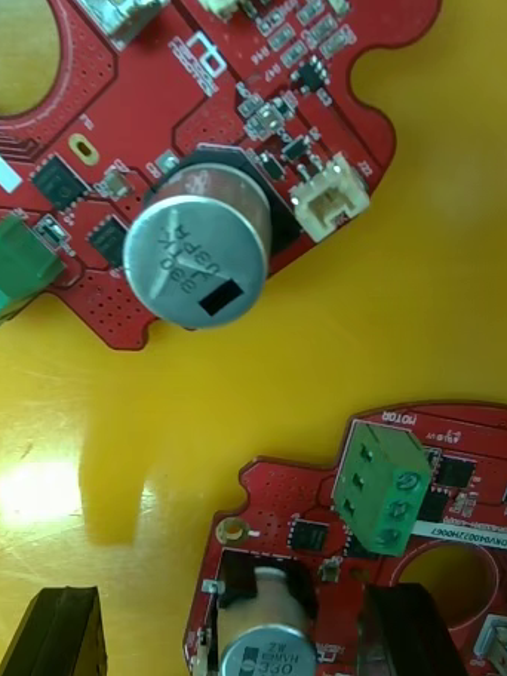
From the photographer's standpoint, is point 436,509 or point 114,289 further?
point 436,509

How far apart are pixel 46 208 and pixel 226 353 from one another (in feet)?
0.117

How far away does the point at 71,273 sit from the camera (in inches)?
3.30

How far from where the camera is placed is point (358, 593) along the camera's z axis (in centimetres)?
11.5

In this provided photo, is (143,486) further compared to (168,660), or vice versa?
(168,660)

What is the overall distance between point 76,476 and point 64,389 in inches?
0.72

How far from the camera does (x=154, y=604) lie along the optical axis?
0.393 ft

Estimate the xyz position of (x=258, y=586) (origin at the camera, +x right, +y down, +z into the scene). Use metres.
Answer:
(0.001, 0.044, 0.104)

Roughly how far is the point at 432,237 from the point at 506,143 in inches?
0.65

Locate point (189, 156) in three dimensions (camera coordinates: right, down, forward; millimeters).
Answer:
(-8, -23, 73)

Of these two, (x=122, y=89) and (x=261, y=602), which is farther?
(x=261, y=602)

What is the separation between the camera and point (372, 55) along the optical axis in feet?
0.254

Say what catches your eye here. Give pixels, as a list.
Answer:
- round red circuit board (411, 562)

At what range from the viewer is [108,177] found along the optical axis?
2.95 inches

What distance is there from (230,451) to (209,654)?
0.043 meters

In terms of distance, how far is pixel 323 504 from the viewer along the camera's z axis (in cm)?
10.6

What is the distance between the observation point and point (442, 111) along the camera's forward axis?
0.265 ft

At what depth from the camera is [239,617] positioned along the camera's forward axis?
99 mm
